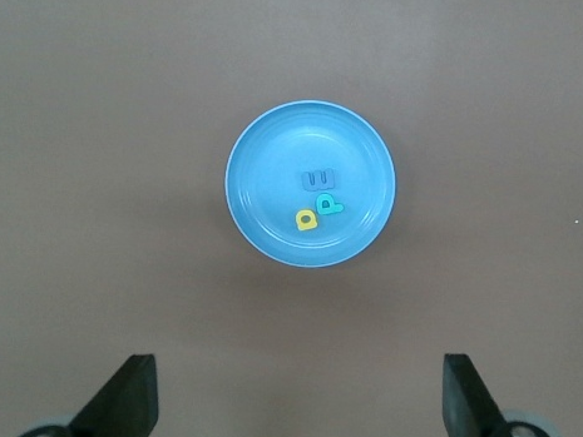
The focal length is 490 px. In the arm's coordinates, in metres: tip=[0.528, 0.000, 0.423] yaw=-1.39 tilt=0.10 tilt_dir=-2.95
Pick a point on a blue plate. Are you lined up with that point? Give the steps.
Blue plate: at (310, 172)
Going straight down, the gripper lands at: (323, 166)
Error right in the image ≈ -0.016 m
Error up in the image ≈ -0.006 m
Image right, in the arm's axes = (cos(yaw), sin(yaw)) = (cos(-1.39), sin(-1.39)) = (0.180, -0.984)
Image up, in the arm's axes = (-sin(yaw), cos(yaw)) = (0.984, 0.180)
Move = error right · image right + error up · image up = -0.016 · (0.180, -0.984) + (-0.006) · (0.984, 0.180) = (-0.009, 0.015) m
New position = tip + move = (0.528, 0.000) + (-0.009, 0.015) = (0.519, 0.015) m
Length of the move = √((-0.009)² + 0.015²) = 0.017 m
Lined up (within 0.02 m)? 0.017 < 0.02, so yes
